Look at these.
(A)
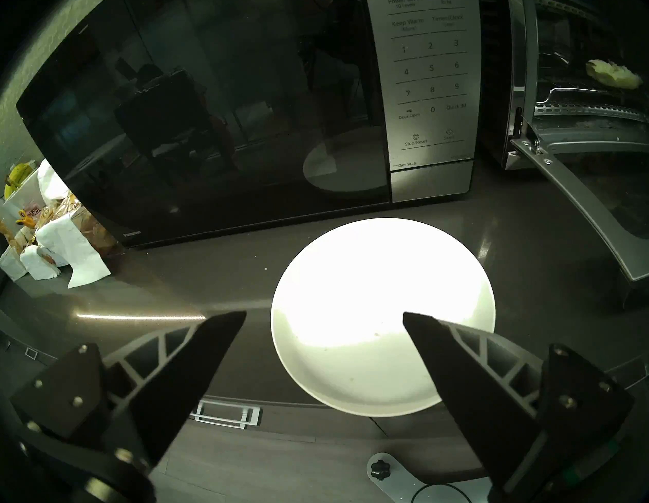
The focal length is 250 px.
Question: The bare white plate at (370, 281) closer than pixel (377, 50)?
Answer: nope

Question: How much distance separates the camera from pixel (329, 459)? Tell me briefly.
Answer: Looks like 29.8 inches.

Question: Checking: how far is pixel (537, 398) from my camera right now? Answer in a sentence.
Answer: Pixel (537, 398) sits about 2.0 inches away.

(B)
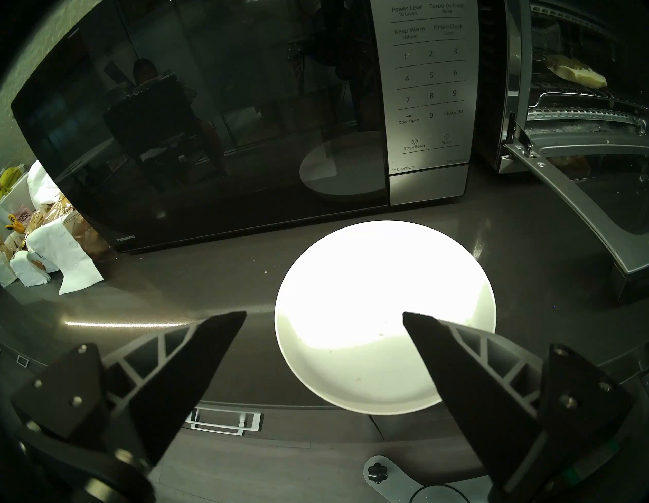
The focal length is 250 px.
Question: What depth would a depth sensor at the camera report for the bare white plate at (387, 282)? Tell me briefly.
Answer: About 9.3 inches from the camera.

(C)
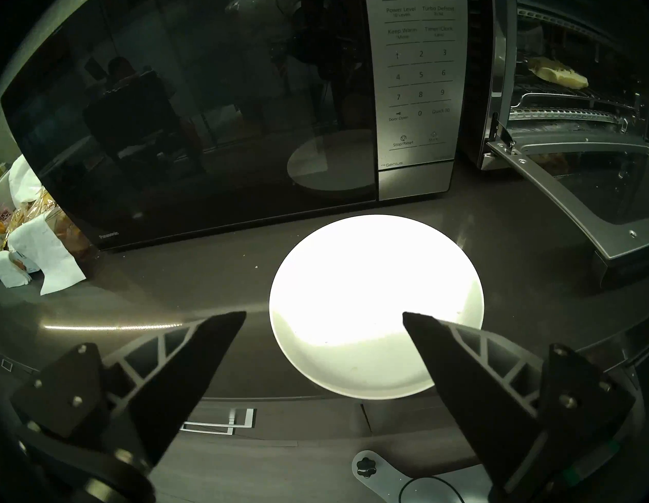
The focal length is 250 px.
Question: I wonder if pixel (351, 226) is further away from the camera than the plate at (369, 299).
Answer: yep

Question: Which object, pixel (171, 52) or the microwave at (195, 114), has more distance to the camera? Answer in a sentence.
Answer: The microwave at (195, 114) is further.

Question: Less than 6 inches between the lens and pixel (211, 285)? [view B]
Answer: nope

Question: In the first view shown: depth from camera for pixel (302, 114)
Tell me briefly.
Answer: Looks like 8.5 inches.

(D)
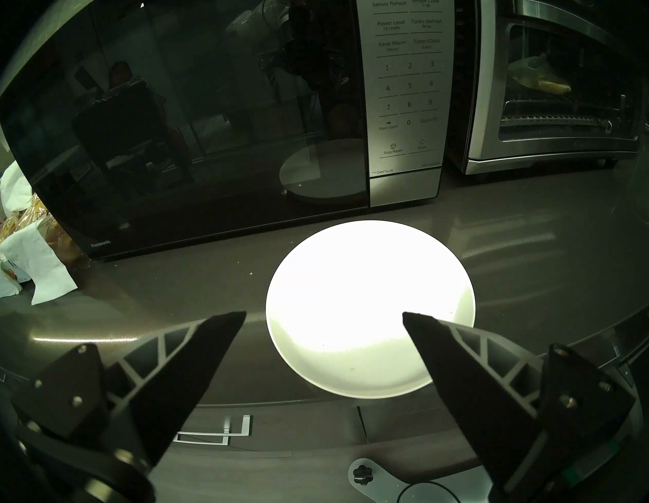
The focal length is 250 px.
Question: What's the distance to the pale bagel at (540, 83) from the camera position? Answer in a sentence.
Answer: The depth is 9.5 inches.

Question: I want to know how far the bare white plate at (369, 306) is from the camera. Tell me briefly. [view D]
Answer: Around 9.1 inches.

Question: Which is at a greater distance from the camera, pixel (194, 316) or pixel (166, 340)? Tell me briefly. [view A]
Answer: Pixel (194, 316), I'd say.

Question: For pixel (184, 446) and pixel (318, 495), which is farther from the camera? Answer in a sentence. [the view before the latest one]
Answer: I'd go with pixel (184, 446).

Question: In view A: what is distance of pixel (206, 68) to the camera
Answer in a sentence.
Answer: I'd estimate 7.4 inches.

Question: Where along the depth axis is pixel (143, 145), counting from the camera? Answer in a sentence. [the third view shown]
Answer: It's roughly 9.2 inches from the lens.

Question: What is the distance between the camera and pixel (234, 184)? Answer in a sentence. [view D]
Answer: It's roughly 10.8 inches from the lens.

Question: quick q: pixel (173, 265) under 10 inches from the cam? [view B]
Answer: nope

